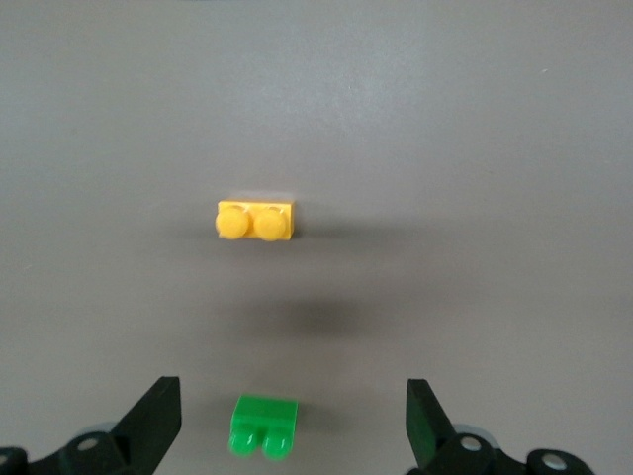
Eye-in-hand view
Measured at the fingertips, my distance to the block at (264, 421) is 24.3 centimetres.
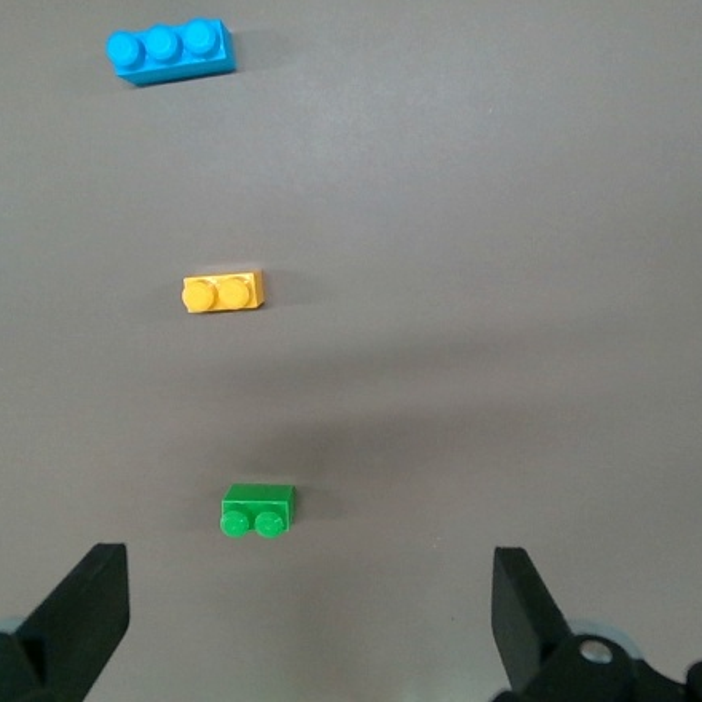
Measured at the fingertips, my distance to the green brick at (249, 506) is 43.6 centimetres.
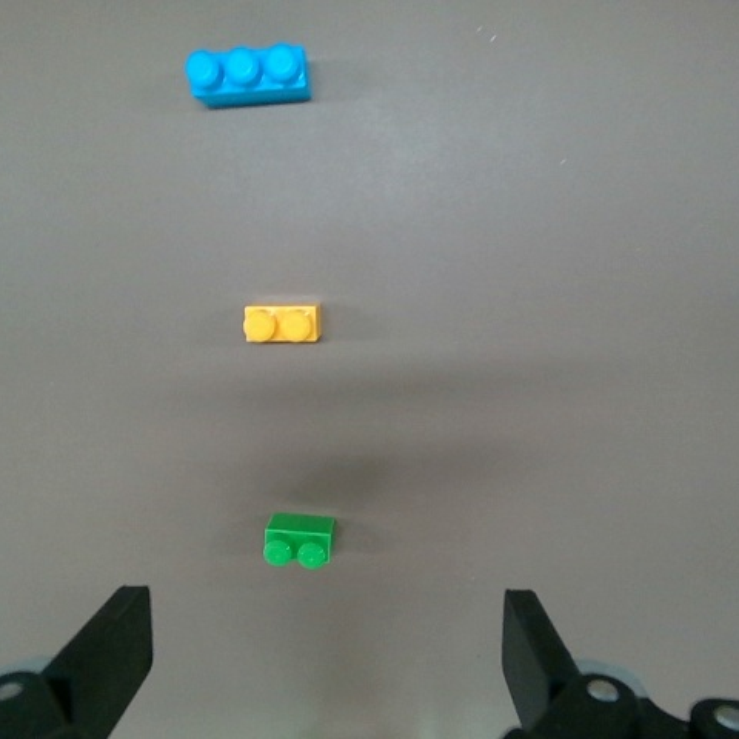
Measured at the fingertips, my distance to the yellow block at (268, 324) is 37.2 centimetres.
